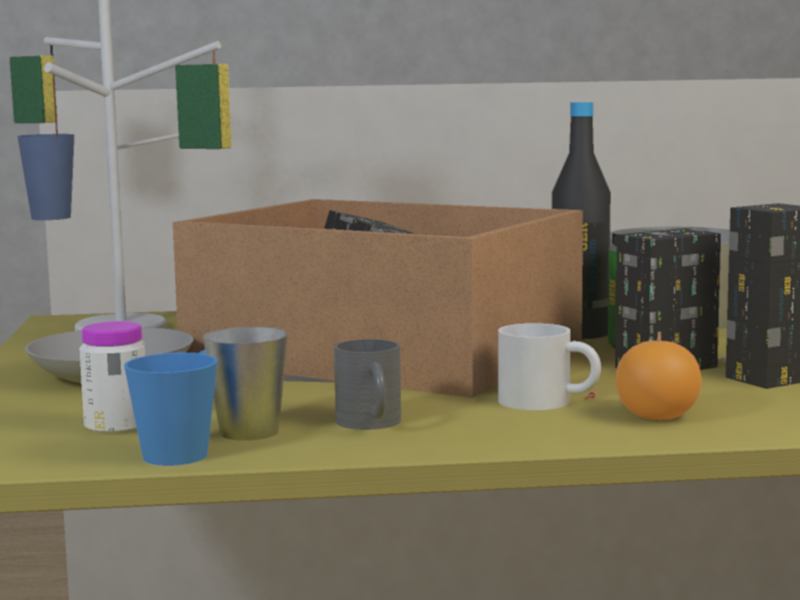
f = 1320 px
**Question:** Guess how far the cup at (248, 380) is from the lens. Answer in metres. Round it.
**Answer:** Approximately 1.2 m.

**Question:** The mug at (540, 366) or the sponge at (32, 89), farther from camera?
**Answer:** The sponge.

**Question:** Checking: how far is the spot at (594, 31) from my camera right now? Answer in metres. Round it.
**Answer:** Approximately 4.2 m.

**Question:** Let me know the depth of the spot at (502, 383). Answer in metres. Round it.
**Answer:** Approximately 1.4 m.

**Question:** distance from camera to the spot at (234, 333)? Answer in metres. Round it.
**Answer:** Approximately 1.3 m.

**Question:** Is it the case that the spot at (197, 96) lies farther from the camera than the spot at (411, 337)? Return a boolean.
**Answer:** True

